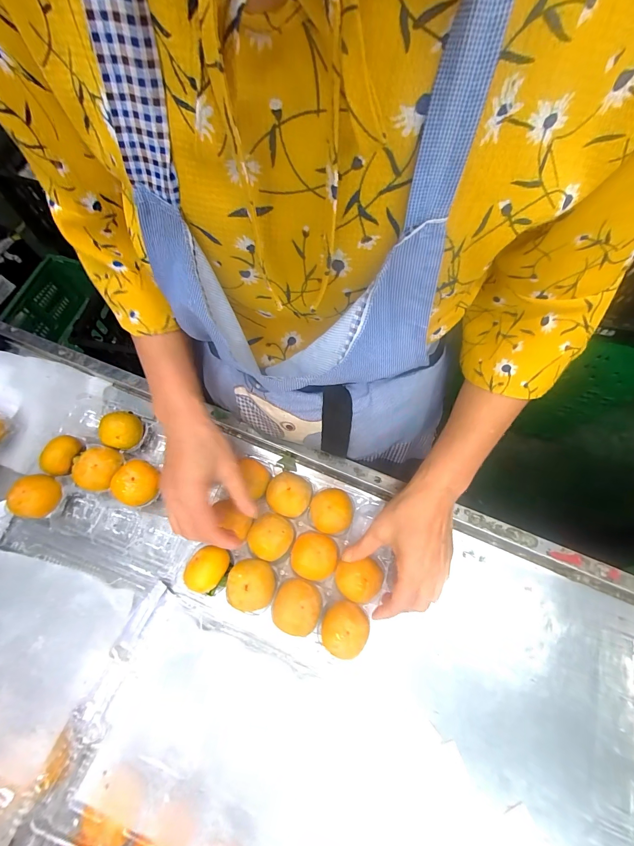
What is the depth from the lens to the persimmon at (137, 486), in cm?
41.0
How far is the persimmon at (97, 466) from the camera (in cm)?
41.7
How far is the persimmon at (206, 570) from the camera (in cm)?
37.5
